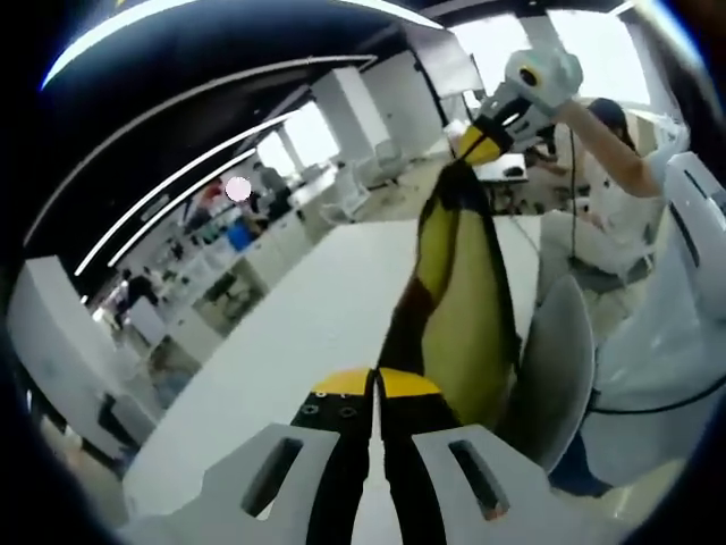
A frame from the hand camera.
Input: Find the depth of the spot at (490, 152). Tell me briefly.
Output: Depth: 0.22 m.
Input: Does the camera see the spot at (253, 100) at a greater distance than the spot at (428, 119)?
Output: no
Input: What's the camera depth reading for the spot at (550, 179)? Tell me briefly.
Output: Close to 1.44 m.
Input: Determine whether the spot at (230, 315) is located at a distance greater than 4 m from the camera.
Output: no
